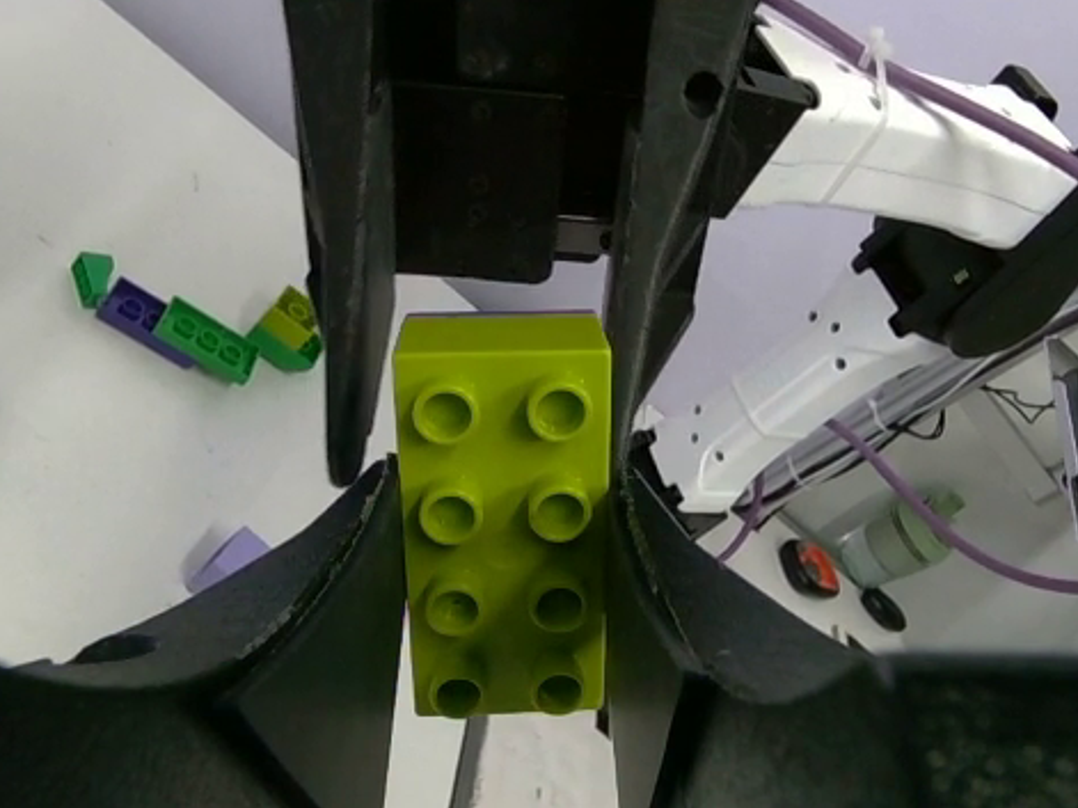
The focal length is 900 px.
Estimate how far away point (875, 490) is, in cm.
109.0
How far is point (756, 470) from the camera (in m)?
0.577
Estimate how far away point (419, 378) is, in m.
0.127
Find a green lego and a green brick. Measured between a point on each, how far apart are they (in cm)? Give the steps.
Green lego: at (497, 392), depth ≈ 12.8 cm
Green brick: at (92, 271), depth ≈ 53.5 cm
Difference in the image plane ≈ 27.3 cm
Depth difference = 53.5 − 12.8 = 40.7 cm
Total distance = √(difference in the image plane² + depth difference²) = √(27.3² + 40.7²) = 49.0 cm
